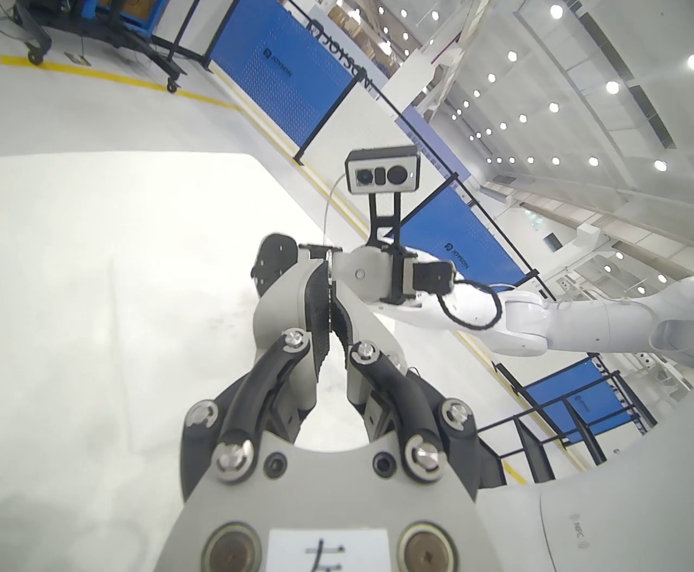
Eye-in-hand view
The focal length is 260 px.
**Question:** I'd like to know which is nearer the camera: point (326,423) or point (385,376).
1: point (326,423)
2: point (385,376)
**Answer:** 2

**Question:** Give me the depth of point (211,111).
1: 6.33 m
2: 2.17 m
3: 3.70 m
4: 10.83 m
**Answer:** 2

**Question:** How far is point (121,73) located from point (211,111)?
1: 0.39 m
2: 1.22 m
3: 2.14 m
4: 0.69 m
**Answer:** 4

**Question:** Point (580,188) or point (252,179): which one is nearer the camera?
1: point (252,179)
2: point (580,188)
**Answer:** 1

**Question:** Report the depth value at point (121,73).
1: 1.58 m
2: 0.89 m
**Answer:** 1

